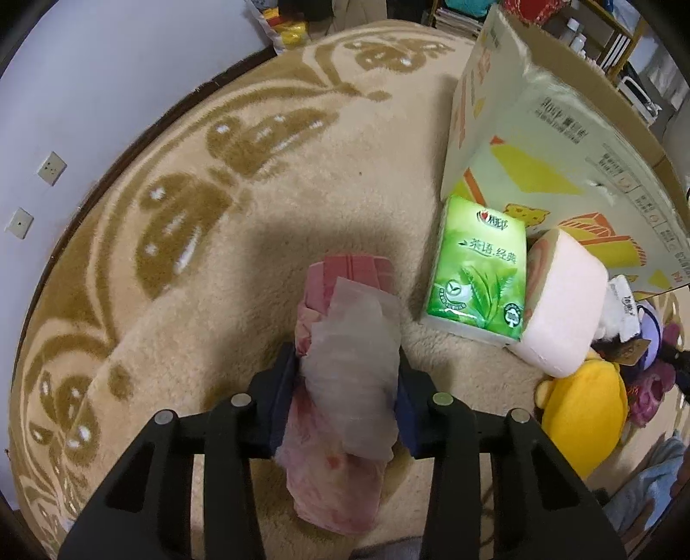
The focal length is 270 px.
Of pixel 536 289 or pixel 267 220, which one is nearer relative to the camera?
pixel 536 289

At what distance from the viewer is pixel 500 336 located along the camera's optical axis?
4.45 inches

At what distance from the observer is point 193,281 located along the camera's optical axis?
136 millimetres

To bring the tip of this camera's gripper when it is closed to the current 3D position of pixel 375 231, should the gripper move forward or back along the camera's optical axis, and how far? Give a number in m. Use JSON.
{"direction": "forward", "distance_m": 0.025}

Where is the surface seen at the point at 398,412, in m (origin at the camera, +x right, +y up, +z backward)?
(0.021, -0.048, -0.088)

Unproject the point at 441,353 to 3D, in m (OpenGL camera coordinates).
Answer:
(0.057, -0.041, -0.140)

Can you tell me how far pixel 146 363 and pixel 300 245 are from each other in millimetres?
119

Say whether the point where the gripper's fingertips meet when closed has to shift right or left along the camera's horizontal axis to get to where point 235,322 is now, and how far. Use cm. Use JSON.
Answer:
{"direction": "left", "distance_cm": 5.7}

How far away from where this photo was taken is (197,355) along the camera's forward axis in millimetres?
128

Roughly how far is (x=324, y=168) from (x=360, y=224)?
4.5 cm

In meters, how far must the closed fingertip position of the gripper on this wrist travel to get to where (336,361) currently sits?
0.035

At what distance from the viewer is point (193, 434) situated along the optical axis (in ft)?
0.206

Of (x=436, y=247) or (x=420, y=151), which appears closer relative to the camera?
(x=436, y=247)

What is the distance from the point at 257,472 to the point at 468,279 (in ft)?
0.497

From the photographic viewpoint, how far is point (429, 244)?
156 mm

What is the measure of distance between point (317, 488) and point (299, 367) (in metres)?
0.052

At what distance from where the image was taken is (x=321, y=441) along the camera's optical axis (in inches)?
3.48

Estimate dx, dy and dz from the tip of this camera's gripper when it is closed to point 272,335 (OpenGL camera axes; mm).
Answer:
(-36, 6, -6)

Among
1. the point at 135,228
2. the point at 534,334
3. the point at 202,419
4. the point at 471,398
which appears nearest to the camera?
the point at 202,419

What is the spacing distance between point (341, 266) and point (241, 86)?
0.806ft

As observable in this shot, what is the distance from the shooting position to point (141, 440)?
0.051 metres

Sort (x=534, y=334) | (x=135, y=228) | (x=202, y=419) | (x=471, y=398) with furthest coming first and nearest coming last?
(x=135, y=228)
(x=471, y=398)
(x=534, y=334)
(x=202, y=419)

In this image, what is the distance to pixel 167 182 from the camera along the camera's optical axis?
171 millimetres

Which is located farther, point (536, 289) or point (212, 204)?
point (212, 204)

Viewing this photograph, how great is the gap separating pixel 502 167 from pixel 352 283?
9.4 cm

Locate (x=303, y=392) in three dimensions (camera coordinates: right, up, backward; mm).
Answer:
(-15, -45, -100)

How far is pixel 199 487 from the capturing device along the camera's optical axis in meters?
0.105
